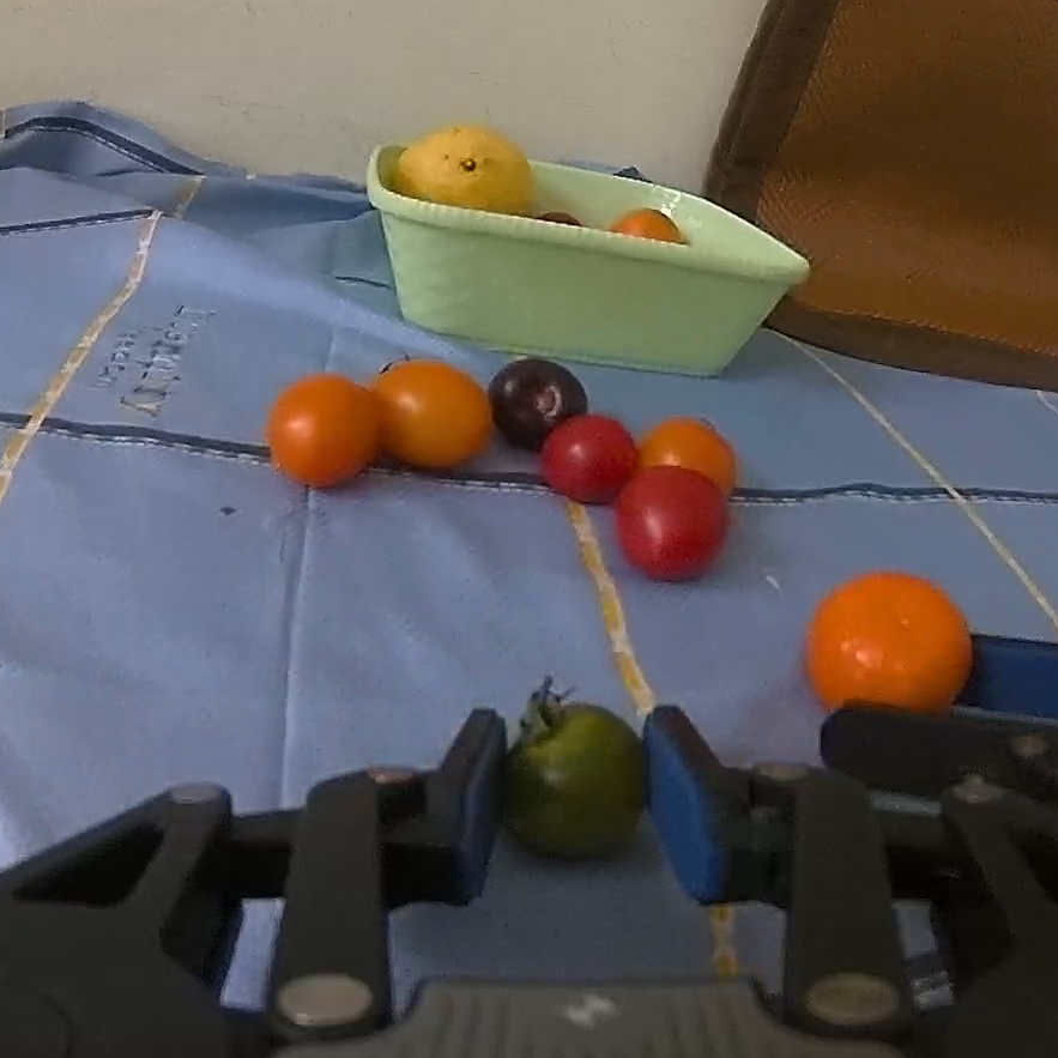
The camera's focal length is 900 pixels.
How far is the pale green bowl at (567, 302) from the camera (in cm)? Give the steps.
Physical size ≈ 14.8 cm
Edge pixels: (384, 238), (785, 291)
Size in pixels = √((785 − 384)² + (291 − 238)²) = 404 px
Depth = focal length × physical size / size in pixels = 900 × 14.8 / 404 = 33.0 cm
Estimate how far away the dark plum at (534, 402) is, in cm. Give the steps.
Physical size ≈ 2.4 cm
Edge pixels: (504, 365), (555, 428)
Size in pixels = √((555 − 504)² + (428 − 365)²) = 81 px
Depth = focal length × physical size / size in pixels = 900 × 2.4 / 81 = 26.7 cm
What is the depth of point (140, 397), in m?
0.240
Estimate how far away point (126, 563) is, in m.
0.182
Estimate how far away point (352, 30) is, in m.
0.399
